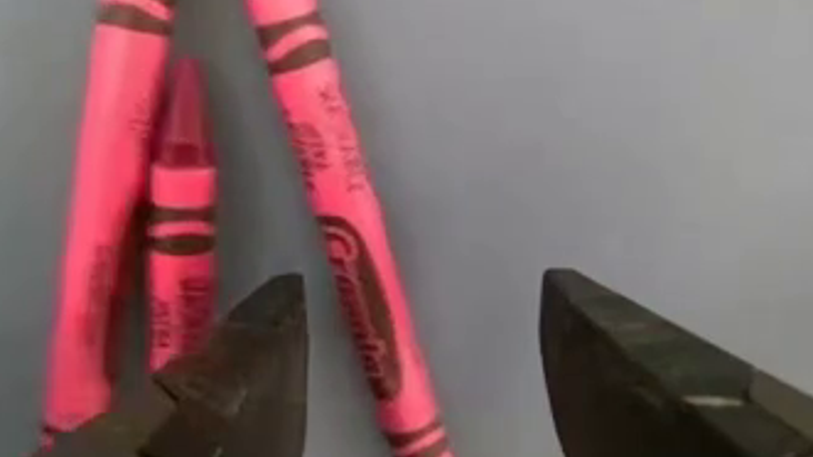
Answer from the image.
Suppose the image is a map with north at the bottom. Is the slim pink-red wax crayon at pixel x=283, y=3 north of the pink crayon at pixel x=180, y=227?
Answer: No.
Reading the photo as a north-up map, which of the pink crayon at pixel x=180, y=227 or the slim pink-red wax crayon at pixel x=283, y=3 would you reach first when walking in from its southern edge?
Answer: The pink crayon.
